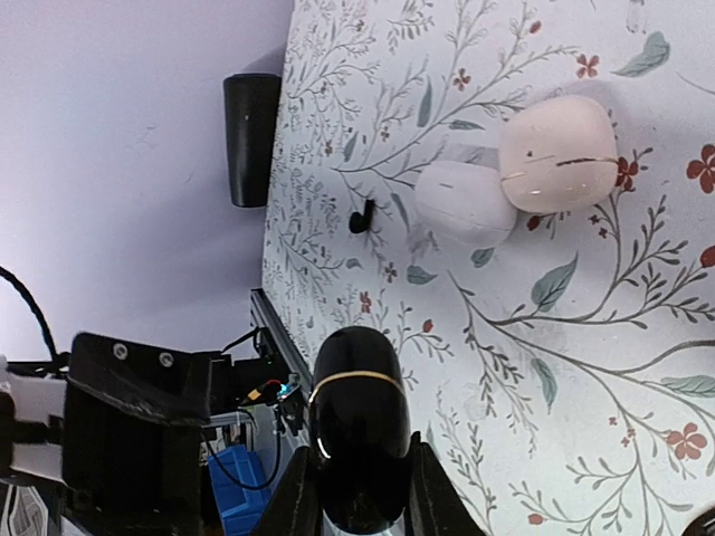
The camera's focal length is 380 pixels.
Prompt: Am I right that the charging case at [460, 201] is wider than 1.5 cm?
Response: yep

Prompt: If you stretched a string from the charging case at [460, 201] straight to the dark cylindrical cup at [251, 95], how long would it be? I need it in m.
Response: 0.459 m

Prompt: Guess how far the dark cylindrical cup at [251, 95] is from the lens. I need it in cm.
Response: 51.4 cm

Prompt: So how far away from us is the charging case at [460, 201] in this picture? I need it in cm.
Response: 17.1 cm

